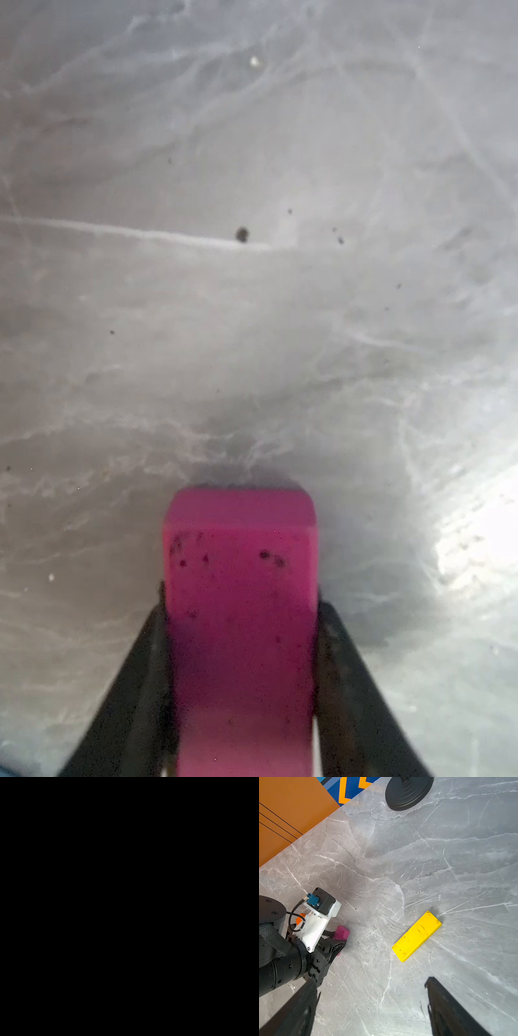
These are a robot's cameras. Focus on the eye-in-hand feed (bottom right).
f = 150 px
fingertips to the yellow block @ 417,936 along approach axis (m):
0.134
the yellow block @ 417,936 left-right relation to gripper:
right
